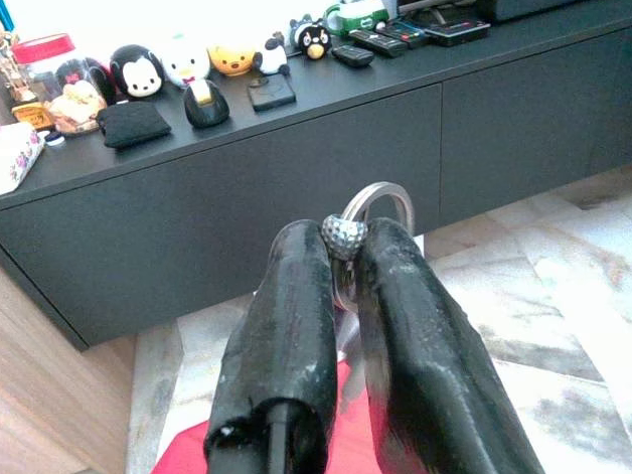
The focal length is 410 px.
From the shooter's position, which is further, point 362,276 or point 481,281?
point 481,281

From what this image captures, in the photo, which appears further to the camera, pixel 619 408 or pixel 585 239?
pixel 585 239

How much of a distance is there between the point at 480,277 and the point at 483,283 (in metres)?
0.024

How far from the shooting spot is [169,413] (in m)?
0.907

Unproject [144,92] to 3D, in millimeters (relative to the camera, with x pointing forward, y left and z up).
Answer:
(844, 361, 305)

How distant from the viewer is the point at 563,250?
1080 millimetres

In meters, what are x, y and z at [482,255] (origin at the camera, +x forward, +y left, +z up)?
(1.118, -0.459, -0.050)

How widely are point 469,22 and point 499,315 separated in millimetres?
651

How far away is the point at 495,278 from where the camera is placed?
104.8cm

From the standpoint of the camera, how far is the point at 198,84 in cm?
65.2

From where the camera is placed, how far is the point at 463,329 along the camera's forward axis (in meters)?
0.062

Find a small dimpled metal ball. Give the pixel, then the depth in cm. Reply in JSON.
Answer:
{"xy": [342, 237], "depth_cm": 9.2}

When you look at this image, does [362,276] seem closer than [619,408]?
Yes

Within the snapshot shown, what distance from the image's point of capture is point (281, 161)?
2.264 feet

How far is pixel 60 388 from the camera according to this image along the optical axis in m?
0.708

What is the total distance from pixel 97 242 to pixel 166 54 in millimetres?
416

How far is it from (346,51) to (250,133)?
311 millimetres

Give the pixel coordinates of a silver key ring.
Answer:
(385, 190)

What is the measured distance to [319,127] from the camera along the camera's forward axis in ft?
2.216
